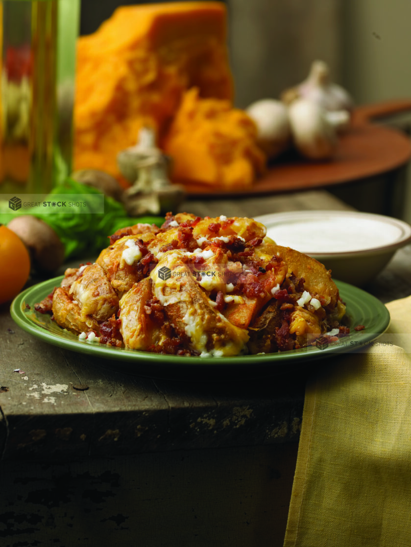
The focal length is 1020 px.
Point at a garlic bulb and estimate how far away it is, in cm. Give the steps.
Pixel: (320, 90)
Edge pixels: (286, 89), (351, 98)
Size in the image = sqrt((351 - 286)^2 + (98 - 89)^2) = 66 px
True size ≈ 6.3 cm
Depth = focal length * true size / size in the image = 1020 * 6.3 / 66 = 97.4 cm
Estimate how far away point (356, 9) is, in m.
1.30
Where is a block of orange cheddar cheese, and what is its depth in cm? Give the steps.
Pixel: (213, 143)
Edge pixels: (176, 114), (254, 178)
Size in the image = sqrt((254 - 176)^2 + (178 - 114)^2) = 101 px
True size ≈ 8.2 cm
Depth = focal length * true size / size in the image = 1020 * 8.2 / 101 = 82.8 cm
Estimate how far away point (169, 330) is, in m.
0.43
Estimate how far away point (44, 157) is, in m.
0.68
